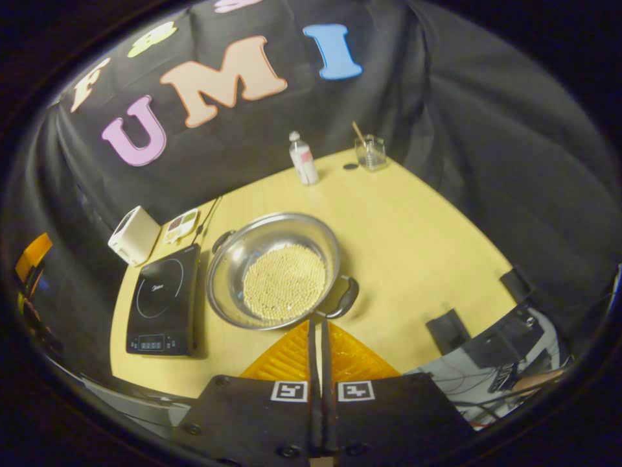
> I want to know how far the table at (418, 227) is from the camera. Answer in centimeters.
41.7 cm
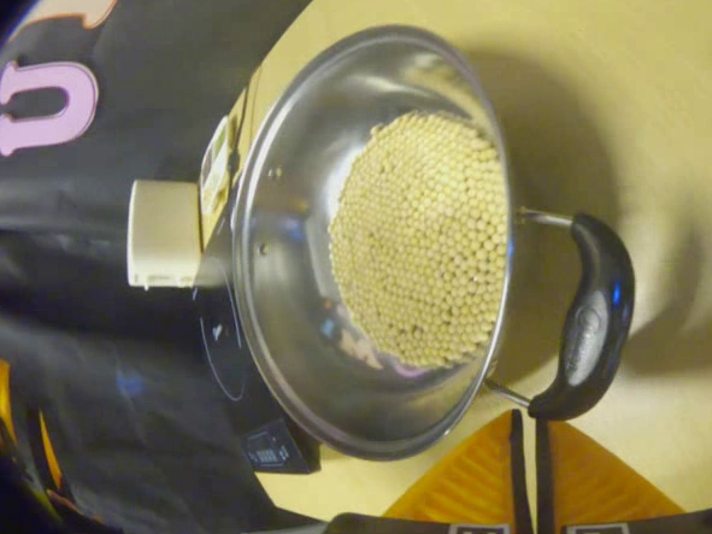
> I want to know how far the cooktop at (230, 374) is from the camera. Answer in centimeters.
50.2 cm
